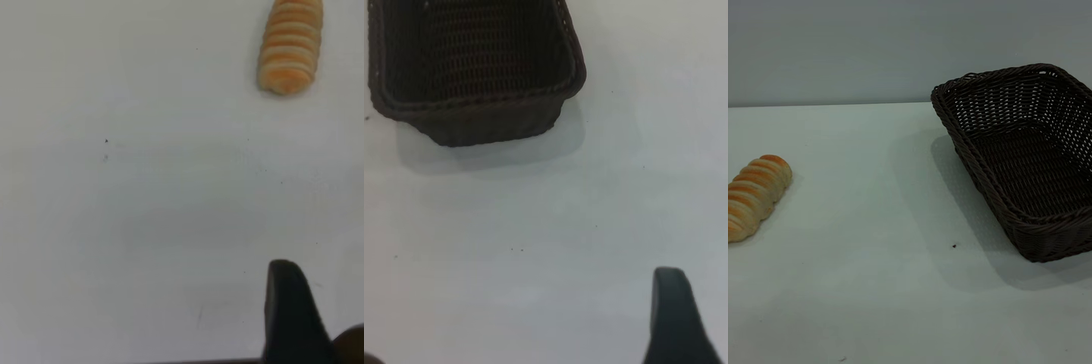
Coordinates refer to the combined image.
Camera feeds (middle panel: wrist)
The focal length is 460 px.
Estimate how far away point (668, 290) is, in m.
0.110
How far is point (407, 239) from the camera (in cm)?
45.2
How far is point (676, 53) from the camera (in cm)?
61.2
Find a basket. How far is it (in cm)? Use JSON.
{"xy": [473, 69], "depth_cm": 55.7}
